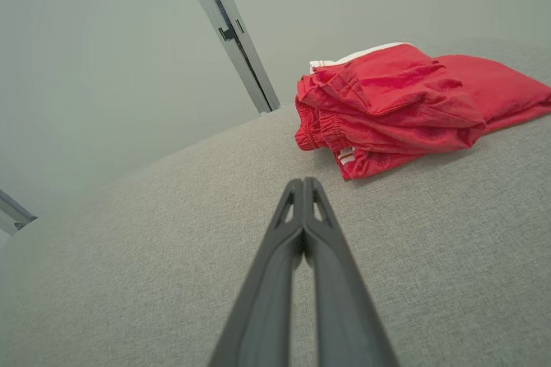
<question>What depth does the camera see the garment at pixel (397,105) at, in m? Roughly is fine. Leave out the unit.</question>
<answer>0.23</answer>
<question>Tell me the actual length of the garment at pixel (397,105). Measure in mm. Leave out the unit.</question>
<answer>231</answer>
